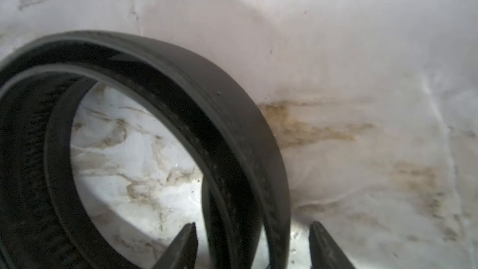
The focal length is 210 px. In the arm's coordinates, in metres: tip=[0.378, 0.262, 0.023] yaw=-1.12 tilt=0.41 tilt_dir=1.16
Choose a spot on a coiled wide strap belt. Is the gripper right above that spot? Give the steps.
Coiled wide strap belt: pixel (17, 209)
Where the gripper would land: (259, 223)
Error right in the image ≈ -0.101 m
Error up in the image ≈ 0.011 m
Image right, in the arm's axes = (cos(yaw), sin(yaw)) = (cos(-1.12), sin(-1.12)) = (0.436, -0.900)
Image up, in the arm's axes = (-sin(yaw), cos(yaw)) = (0.900, 0.436)
Move = error right × image right + error up × image up = -0.101 × (0.436, -0.900) + 0.011 × (0.900, 0.436) = (-0.034, 0.096) m
New position = tip + move = (0.378, 0.262) + (-0.034, 0.096) = (0.344, 0.358) m
Length of the move = √((-0.034)² + 0.096²) = 0.102 m
Lined up (within 0.02 m)? 0.102 ≥ 0.02, so no
